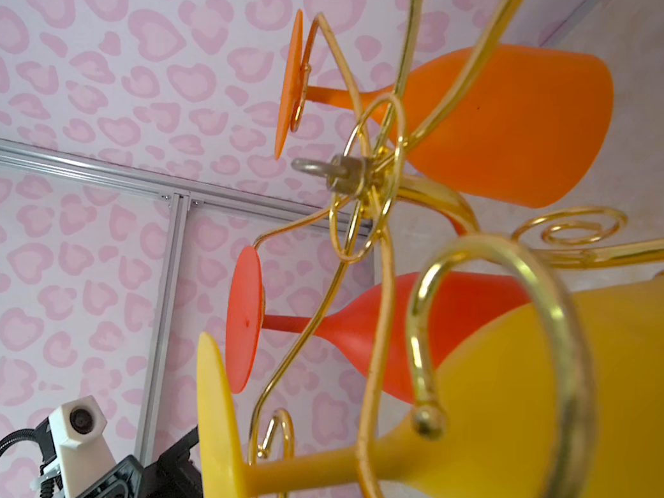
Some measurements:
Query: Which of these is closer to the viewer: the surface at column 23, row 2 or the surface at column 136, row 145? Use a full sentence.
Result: The nearer to the camera, of the surface at column 23, row 2 and the surface at column 136, row 145, is the surface at column 23, row 2.
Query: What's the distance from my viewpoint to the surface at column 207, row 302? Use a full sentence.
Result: The distance from the camera to the surface at column 207, row 302 is 78.6 cm.
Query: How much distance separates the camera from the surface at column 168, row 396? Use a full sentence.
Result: The camera sees the surface at column 168, row 396 at a depth of 69.3 cm.
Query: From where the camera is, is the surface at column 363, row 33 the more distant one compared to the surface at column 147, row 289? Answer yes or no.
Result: no
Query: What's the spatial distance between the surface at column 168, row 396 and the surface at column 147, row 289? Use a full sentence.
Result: The real-world distance between the surface at column 168, row 396 and the surface at column 147, row 289 is approximately 19.0 cm.
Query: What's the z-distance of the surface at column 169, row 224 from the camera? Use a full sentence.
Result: The camera sees the surface at column 169, row 224 at a depth of 79.3 cm.
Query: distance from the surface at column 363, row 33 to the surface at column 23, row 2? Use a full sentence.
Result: The real-world distance between the surface at column 363, row 33 and the surface at column 23, row 2 is approximately 43.7 cm.
